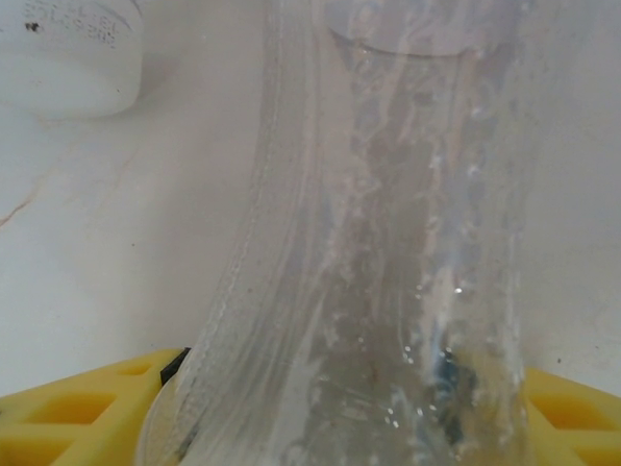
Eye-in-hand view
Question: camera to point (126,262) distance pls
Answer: It's roughly 10.9 centimeters from the lens.

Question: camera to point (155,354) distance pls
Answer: It's roughly 8.7 centimeters from the lens.

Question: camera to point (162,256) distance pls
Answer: It's roughly 10.8 centimeters from the lens.

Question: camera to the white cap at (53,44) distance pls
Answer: It's roughly 7.6 centimeters from the lens.

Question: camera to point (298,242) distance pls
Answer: It's roughly 9.5 centimeters from the lens.

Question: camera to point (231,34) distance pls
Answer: It's roughly 11.1 centimeters from the lens.

